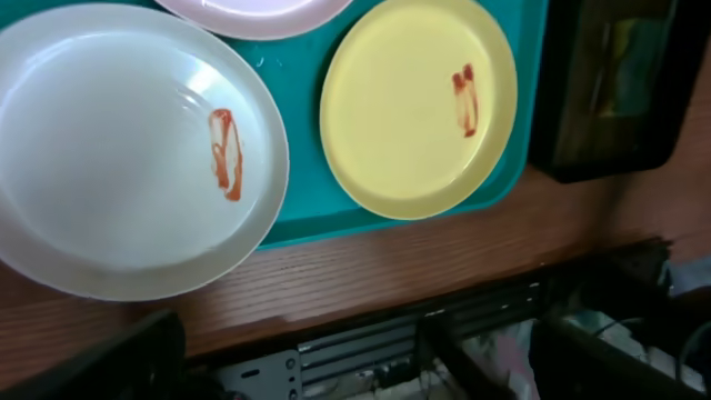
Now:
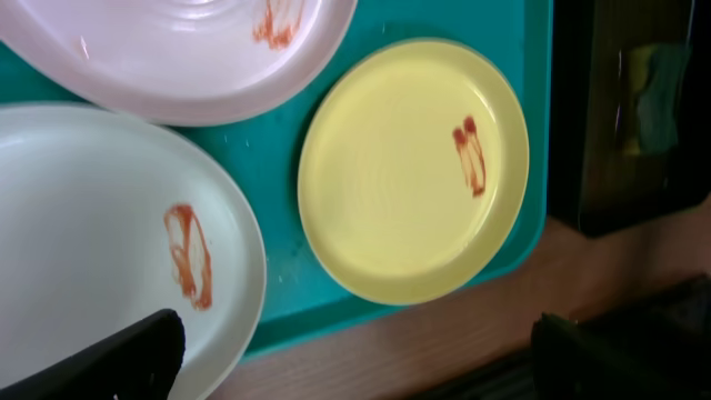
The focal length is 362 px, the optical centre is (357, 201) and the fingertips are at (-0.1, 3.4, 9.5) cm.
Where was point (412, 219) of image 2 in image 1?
[411, 150]
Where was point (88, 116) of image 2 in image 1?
[158, 19]
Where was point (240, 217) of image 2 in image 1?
[271, 126]
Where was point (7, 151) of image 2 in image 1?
[91, 43]
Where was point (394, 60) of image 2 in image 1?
[408, 4]
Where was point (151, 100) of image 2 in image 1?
[208, 13]
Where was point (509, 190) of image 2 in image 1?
[495, 135]
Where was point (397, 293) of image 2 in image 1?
[394, 211]
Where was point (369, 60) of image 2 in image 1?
[387, 2]
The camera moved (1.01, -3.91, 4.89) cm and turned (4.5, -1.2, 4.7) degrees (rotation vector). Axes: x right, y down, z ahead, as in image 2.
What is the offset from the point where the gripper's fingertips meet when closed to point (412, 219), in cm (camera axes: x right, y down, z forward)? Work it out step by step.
Match in image 1: (411, 150)
Lens distortion: small
Corrected for the turn = (411, 150) rotated by (-4.5, 1.2, -4.7) degrees = (415, 174)
Shift in y = 174 - 219 = -45 px
Pixels from centre = 174 - 201 = -27 px
Depth = (focal length * move down - pixels from centre * move ahead) / shift = (362 * (-3.91) - (-27) * 4.89) / (-45) = (-1415.42 - (-132.03)) / (-45) = -1283.39 / (-45) = 28.5 cm
Right of the camera = (x - centre x) * depth / focal length = (412 - 357) * 28.5 / 362 = 4.3 cm
Down from the camera = (y - centre y) * depth / focal length = (219 - 201) * 28.5 / 362 = 1.4 cm
From the fingertips = (right, down, depth) - fingertips = (4.3, 1.4, 28.5) - (-0.1, 3.4, 9.5) = (4.4, -2.0, 19.0) cm
Would closing now pinch that exact spot? no
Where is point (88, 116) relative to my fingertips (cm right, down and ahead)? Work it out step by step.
Match in image 1: (158, 19)
Lens distortion: small
Corrected for the turn = (158, 19) rotated by (-4.5, 1.2, -4.7) degrees = (162, 71)
Shift in x = 162 - 88 = 74 px
Pixels from centre = 162 - 357 = -195 px
Depth = (focal length * move right - pixels from centre * move ahead) / shift = (362 * 1.01 - (-195) * 4.89) / 74 = (365.62 - (-953.55)) / 74 = 1319.17 / 74 = 17.8 cm
Right of the camera: about -13.4 cm
Down from the camera: about -4.3 cm
From the fingertips = (right, down, depth) - fingertips = (-13.4, -4.3, 17.8) - (-0.1, 3.4, 9.5) = (-13.3, -7.7, 8.3) cm
Would closing now pinch that exact spot? no
